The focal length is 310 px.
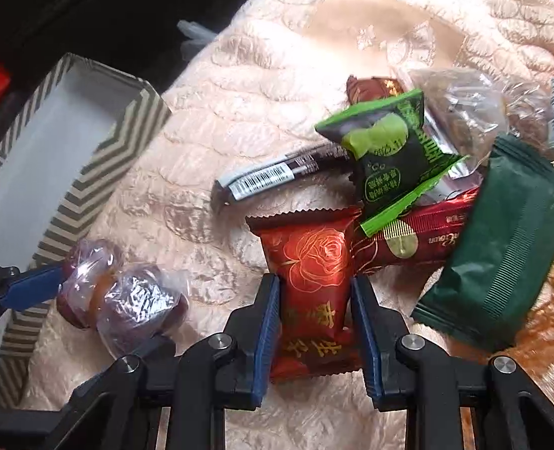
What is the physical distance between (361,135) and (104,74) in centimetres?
25.5

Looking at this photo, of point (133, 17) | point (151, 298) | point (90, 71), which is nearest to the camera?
point (151, 298)

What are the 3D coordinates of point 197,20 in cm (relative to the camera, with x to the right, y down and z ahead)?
(-15.0, -34.9, 43.8)

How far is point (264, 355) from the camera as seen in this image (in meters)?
0.080

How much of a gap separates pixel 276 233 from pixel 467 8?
0.297 meters

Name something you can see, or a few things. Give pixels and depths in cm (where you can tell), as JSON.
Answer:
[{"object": "clear bag", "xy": [464, 109]}, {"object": "dark red wrapper", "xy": [408, 240], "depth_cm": 13.2}, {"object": "green-and-black packet", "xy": [388, 155], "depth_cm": 13.0}, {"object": "dark green packet", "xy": [499, 245], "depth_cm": 10.6}, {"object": "barcoded bar", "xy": [268, 180], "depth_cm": 15.7}, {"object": "red rose packet", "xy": [313, 290], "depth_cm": 11.0}]

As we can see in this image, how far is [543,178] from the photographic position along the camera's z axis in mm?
102

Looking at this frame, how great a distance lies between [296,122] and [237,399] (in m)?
0.165

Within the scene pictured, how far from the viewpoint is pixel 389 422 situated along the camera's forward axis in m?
0.123

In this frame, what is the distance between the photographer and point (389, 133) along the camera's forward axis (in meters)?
0.129

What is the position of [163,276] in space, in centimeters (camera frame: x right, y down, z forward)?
(-5.3, 2.4, 13.6)

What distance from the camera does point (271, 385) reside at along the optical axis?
5.58 inches

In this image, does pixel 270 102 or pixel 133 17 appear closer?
pixel 270 102

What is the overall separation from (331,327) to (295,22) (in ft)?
0.794

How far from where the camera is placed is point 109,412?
5.8 centimetres

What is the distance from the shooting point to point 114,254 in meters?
0.139

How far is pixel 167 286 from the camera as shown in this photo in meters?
0.131

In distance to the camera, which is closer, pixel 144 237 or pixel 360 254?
pixel 360 254
